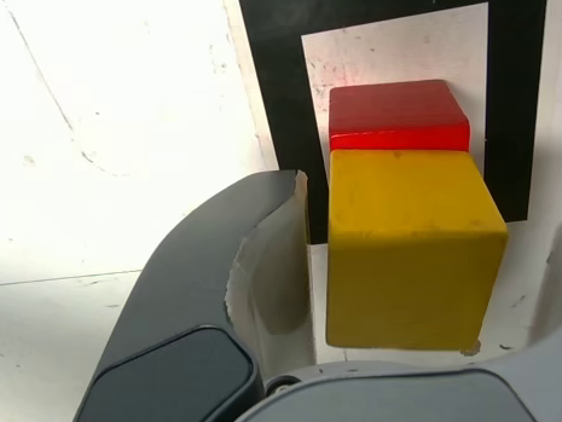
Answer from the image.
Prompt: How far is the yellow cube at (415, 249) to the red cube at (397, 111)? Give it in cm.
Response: Best guess: 5.5 cm.

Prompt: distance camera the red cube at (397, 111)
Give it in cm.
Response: About 14.5 cm from the camera.

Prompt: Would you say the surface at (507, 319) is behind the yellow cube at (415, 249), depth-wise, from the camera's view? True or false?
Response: true

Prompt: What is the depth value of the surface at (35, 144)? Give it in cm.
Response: The surface at (35, 144) sits about 19.5 cm away.

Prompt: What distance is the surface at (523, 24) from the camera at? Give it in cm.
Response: Somewhere near 15.1 cm.

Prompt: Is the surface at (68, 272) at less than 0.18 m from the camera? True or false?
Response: false

